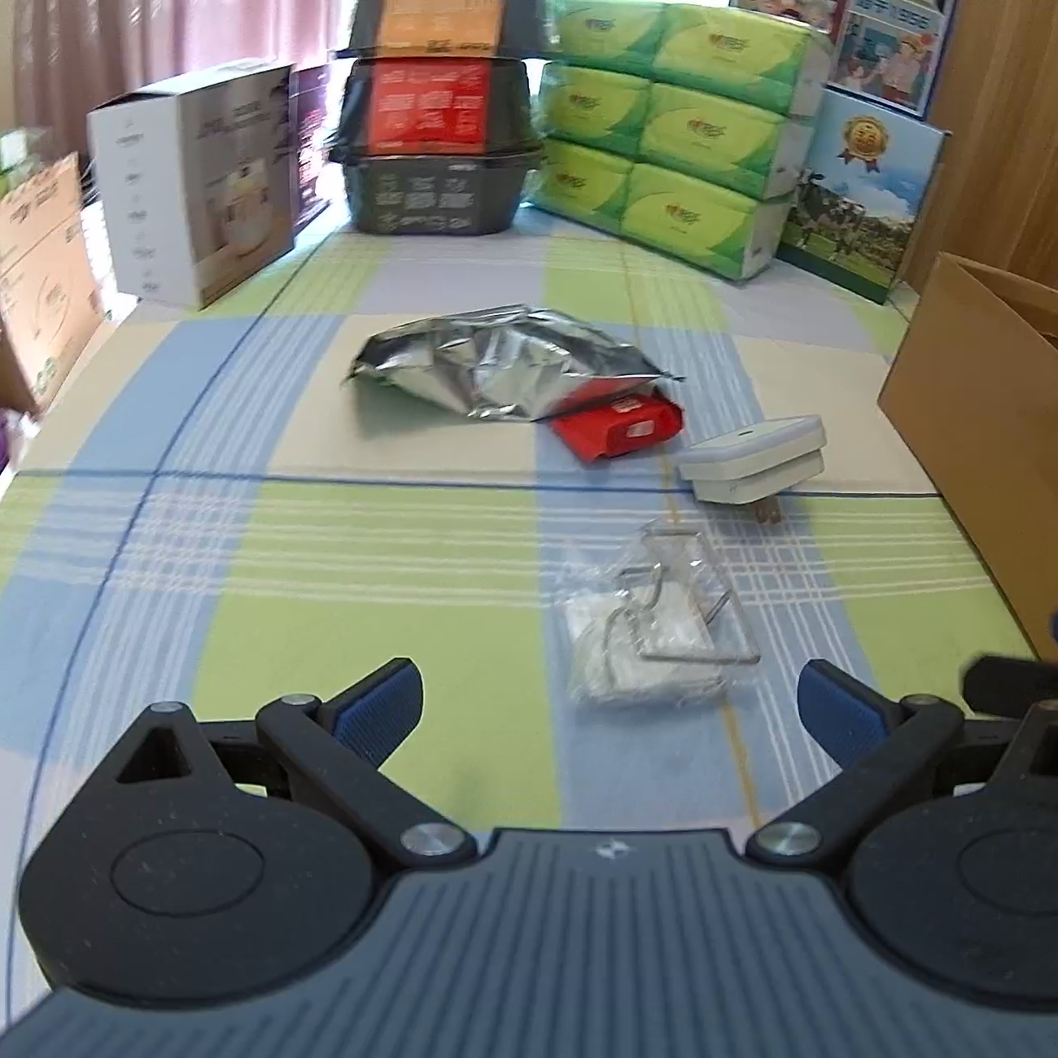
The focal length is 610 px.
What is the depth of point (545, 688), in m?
0.23
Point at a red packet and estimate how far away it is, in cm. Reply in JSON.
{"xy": [630, 424], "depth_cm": 31.1}
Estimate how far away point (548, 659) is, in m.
0.24
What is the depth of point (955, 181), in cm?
61.9
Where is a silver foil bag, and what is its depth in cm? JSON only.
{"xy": [512, 361], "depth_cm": 31.2}
